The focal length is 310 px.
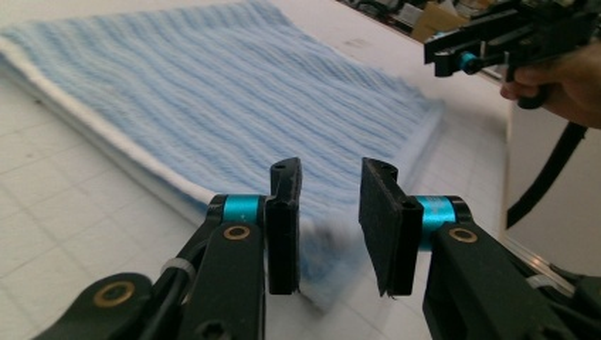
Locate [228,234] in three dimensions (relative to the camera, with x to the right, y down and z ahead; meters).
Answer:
(-0.016, 0.014, 0.067)

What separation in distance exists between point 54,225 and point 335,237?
123 mm

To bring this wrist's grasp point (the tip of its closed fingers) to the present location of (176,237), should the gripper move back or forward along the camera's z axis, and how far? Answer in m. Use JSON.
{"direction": "forward", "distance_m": 0.024}

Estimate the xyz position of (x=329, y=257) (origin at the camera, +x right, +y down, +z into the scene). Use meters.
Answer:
(0.014, 0.043, 0.152)

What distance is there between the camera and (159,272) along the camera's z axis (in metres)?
0.12

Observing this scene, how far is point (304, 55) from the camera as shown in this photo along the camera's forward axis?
1.073 ft

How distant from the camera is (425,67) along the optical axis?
0.42 m

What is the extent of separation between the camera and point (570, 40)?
0.830ft

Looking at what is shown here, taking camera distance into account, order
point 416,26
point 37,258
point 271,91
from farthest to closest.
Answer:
point 416,26 > point 271,91 > point 37,258

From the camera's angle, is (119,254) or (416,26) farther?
(416,26)

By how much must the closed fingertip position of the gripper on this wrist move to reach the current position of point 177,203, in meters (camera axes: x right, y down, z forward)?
(-0.069, 0.009, 0.036)

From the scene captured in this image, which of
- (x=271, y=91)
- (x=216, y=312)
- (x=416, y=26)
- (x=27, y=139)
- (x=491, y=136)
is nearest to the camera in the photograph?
(x=216, y=312)

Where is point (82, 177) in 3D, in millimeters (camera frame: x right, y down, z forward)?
(-103, 4, 144)

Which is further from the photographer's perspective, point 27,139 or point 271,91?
point 271,91

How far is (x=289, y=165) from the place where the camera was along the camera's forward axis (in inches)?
3.66

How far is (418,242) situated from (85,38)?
0.884ft

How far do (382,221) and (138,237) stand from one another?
105mm

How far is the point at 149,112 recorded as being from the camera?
191 mm

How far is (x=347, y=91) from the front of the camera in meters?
0.29

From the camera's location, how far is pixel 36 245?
0.386 ft

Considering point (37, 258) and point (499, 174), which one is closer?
point (37, 258)

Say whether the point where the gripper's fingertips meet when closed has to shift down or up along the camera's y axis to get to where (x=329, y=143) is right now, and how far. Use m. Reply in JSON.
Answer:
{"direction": "up", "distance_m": 0.026}

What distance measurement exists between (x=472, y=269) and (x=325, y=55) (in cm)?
31.5

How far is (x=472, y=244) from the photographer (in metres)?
0.07

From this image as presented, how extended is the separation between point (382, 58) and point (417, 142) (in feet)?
0.58

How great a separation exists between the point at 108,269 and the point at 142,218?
0.03 metres

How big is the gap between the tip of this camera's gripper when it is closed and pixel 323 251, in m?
0.05
